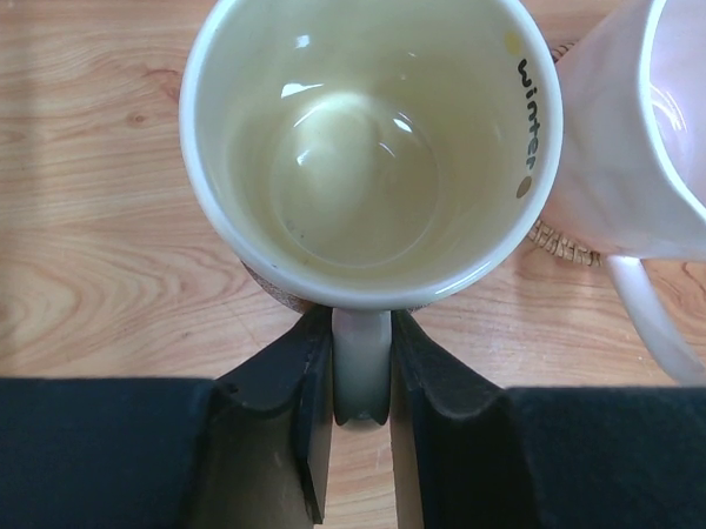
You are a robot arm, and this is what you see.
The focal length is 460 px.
Ignoring sideways offset, the white mug near (643, 191) is ahead of the fingertips along the approach axis by 0.006 m.
To reach the white mug near (643, 191), the hand has to go right.
